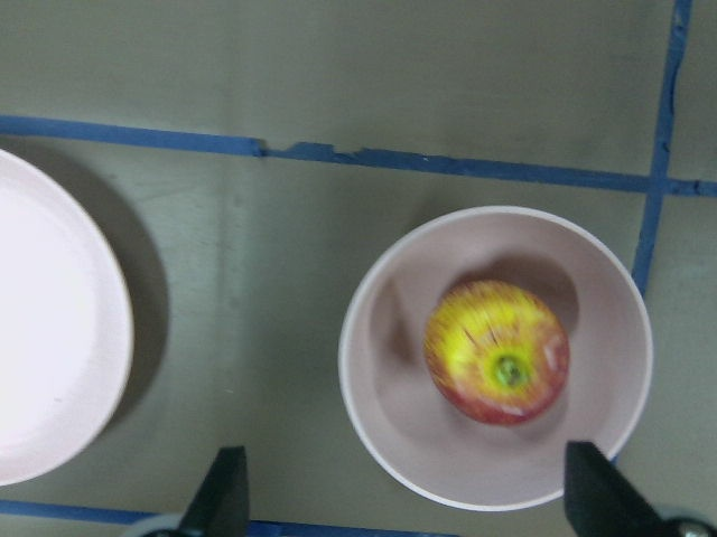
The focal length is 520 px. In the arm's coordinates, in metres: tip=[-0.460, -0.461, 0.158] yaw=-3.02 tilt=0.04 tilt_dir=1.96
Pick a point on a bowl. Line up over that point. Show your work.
Bowl: pixel (464, 463)
Going straight down, the gripper lands at: (380, 336)
Error right in the picture: about 0.045 m
Error up in the picture: about -0.069 m
Picture right, in the arm's axes = (cos(yaw), sin(yaw)) = (cos(-3.02), sin(-3.02)) = (-0.993, -0.121)
Picture up, in the arm's axes = (-sin(yaw), cos(yaw)) = (0.121, -0.993)
Move = error right * picture right + error up * picture up = 0.045 * (-0.993, -0.121) + (-0.069) * (0.121, -0.993) = (-0.053, 0.063) m
Target = tip + move = (-0.460, -0.461) + (-0.053, 0.063) = (-0.513, -0.398) m
Distance to move = sqrt((-0.053)^2 + 0.063^2) = 0.082 m
Lined up to begin with (within 0.02 m)? 0.082 >= 0.02, so no
